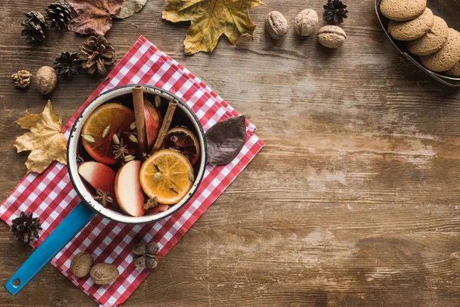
### Could you tell me how far apart the cookie at x=412, y=27 and the white enamel saucepan at x=87, y=196 really are? Answer in cm.
51.1 cm

### How wide is the apple slice at x=129, y=189, for grasping purposes? Answer in cm.
3.3 cm

### how wide would u say the orange slice at x=116, y=127 is
Answer in cm.
7.8 cm

### how wide would u say the pine cone at x=96, y=54 is
Answer in cm.
5.2 cm

### Planning a pinch grasp on the cinnamon stick at x=139, y=118: how wide is it? Answer in cm.
1.2 cm

